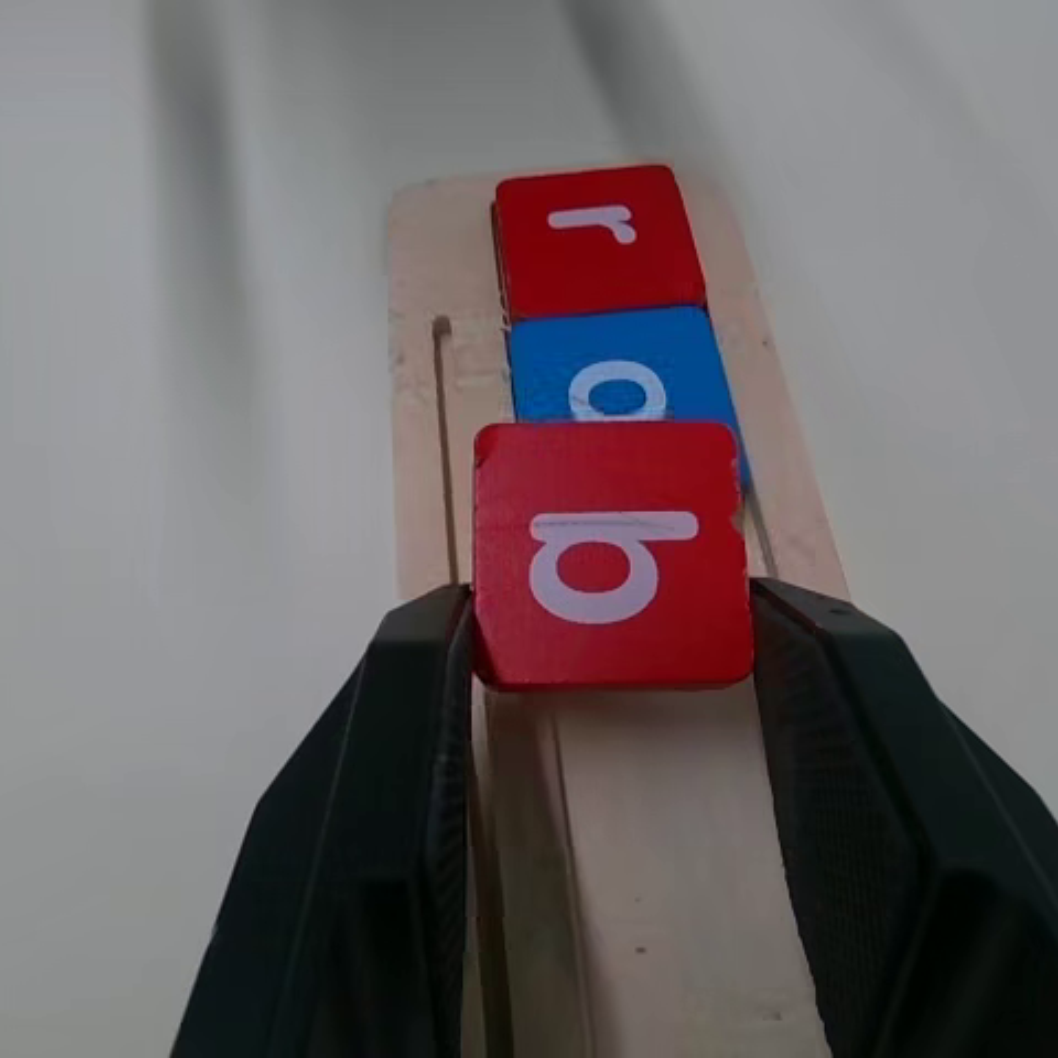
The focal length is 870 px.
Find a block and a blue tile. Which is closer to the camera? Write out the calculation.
Block: at (609, 545), depth: about 9.7 cm
Blue tile: at (613, 364), depth: about 12.8 cm
Compare the depths: 9.7 < 12.8
Closer: block
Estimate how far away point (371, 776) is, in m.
0.07
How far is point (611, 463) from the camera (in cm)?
10.2
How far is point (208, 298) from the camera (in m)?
0.17
